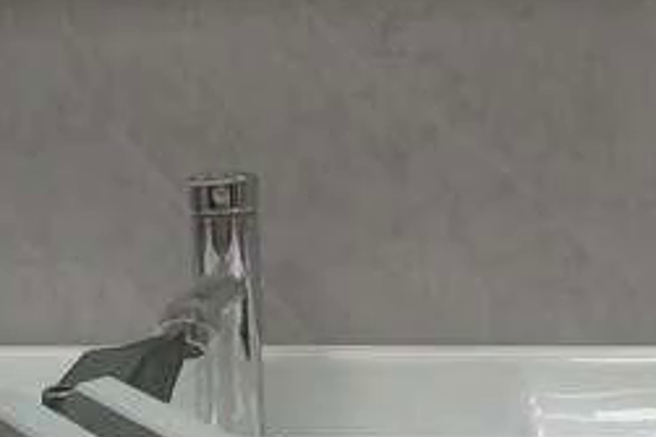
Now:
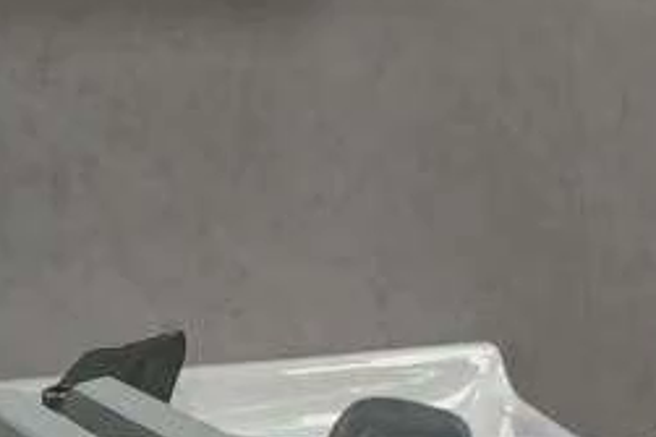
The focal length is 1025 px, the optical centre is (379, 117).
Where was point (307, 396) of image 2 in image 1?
[648, 386]
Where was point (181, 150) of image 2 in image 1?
[520, 123]
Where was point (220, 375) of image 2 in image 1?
[551, 359]
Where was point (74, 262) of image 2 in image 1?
[411, 233]
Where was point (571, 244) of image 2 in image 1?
out of view
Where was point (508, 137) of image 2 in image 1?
out of view
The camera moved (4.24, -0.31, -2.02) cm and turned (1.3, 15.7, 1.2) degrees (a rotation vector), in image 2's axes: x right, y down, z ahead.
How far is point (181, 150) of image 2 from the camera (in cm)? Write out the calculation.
Match in image 1: (520, 123)
Lens distortion: small
Without the rotation = (520, 123) rotated by (-1.3, -15.7, -1.2) degrees = (238, 146)
Shift in x = 238 - 181 = 57 px
Pixels from centre = 238 - 379 = -141 px
Depth = (focal length * move right - pixels from centre * move ahead) / shift = (1025 * 4.24 - (-141) * (-2.02)) / 57 = (4346 - 284.82) / 57 = 4061.18 / 57 = 71.2 cm
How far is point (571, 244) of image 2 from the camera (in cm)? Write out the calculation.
Match in image 1: out of view, so can't triangulate
Depth ≈ 77.0 cm
